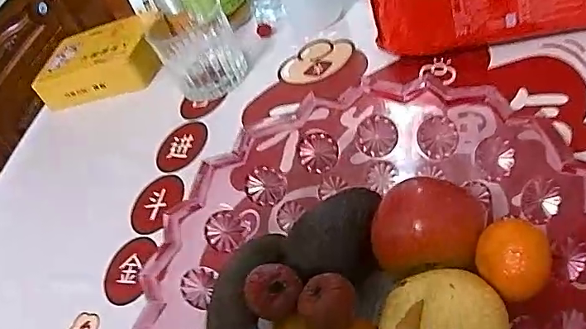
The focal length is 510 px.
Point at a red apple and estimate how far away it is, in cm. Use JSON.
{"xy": [426, 224], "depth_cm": 27.3}
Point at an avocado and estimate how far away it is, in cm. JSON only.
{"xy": [331, 232], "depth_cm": 29.9}
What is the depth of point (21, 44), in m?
1.263
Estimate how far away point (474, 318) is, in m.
0.230
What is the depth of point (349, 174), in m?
0.354
